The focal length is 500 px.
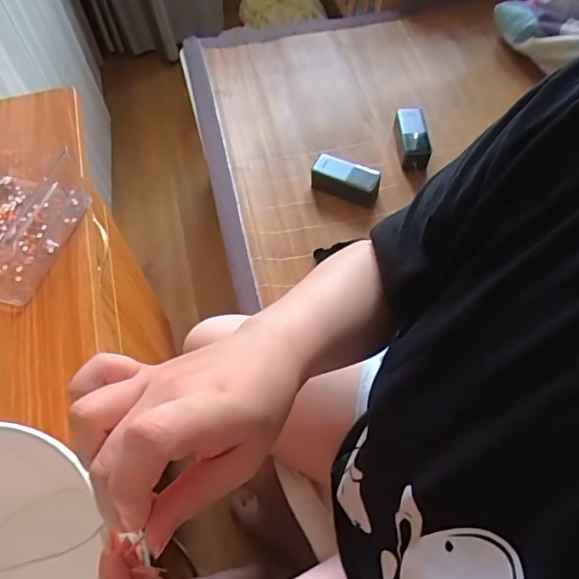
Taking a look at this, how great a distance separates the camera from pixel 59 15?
1.160 meters

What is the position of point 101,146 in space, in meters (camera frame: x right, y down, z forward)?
(-0.523, -0.397, 1.381)

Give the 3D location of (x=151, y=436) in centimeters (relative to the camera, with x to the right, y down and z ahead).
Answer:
(-5.4, 5.7, 19.4)

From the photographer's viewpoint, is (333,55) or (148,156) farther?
(148,156)

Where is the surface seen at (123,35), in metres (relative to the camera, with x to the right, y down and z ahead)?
(-0.566, -0.864, 1.686)

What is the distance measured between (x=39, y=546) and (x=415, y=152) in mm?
871

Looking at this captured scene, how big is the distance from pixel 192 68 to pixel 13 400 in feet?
2.902

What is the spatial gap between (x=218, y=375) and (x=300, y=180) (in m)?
0.799

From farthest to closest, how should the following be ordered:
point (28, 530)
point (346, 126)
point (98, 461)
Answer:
point (346, 126) > point (28, 530) > point (98, 461)

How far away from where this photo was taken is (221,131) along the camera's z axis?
1.027 metres

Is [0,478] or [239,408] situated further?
[0,478]

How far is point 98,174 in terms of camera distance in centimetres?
137.7

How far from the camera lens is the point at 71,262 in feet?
1.659

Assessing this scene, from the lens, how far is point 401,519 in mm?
332

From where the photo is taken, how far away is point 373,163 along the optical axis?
1021 millimetres

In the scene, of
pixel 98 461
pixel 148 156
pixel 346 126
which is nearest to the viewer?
pixel 98 461

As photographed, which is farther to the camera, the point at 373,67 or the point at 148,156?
the point at 148,156

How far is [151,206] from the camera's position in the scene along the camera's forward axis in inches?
59.85

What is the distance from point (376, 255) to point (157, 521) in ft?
0.896

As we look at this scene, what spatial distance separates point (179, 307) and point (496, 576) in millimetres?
1145

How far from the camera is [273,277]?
88.3cm

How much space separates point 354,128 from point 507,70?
1.251 feet

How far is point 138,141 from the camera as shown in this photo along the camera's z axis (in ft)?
4.755
